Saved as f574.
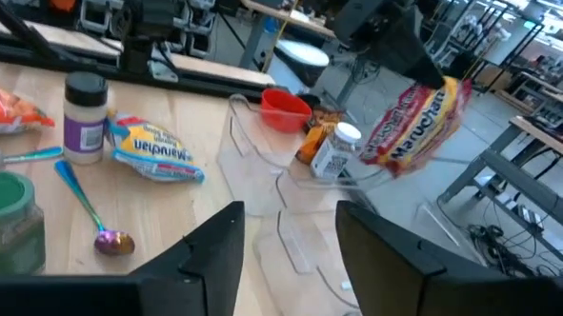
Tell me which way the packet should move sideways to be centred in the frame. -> Right
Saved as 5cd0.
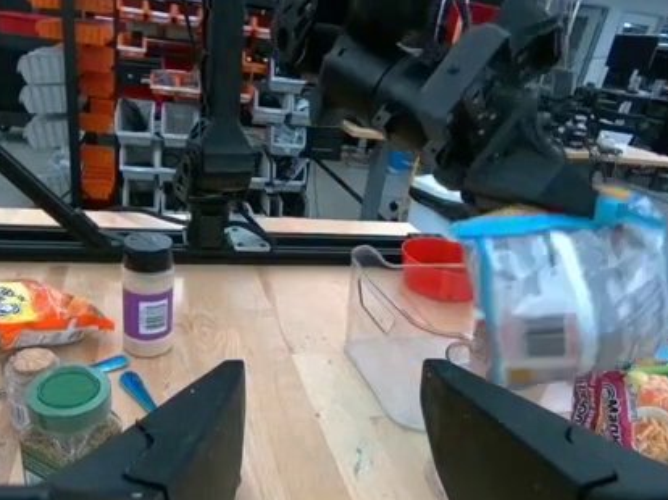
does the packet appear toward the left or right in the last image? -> Right
